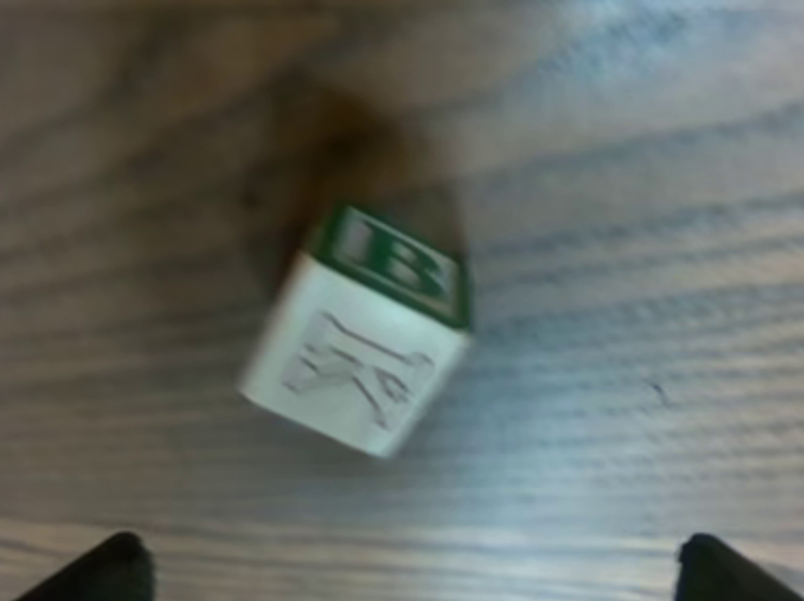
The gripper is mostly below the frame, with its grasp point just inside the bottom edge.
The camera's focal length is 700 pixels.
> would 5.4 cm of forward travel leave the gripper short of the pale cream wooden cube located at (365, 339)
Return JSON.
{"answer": false}
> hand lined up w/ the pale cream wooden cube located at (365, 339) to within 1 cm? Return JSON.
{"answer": false}
